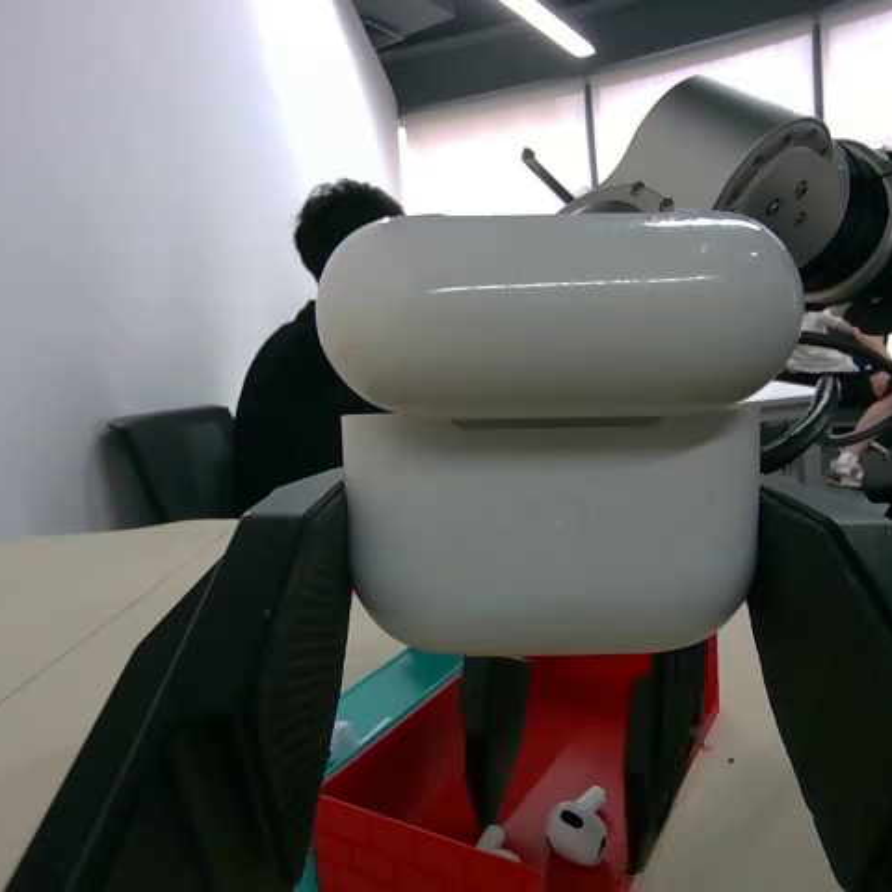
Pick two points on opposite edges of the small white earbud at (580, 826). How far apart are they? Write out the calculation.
Actual span ~ 1.8 cm
Edge pixels: (547, 826), (604, 826)
Apparent span = 604 - 547 = 57 px
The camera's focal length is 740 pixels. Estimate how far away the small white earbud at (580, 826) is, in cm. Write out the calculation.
Distance from the camera = focal length * actual span / apparent span = 740 * 1.8 / 57 = 23.4 cm
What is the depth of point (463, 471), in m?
0.086
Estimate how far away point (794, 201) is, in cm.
26.8
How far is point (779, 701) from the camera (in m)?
0.085
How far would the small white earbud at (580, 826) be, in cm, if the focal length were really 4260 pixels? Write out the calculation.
Distance from the camera = focal length * actual span / apparent span = 4260 * 1.8 / 57 = 134.5 cm
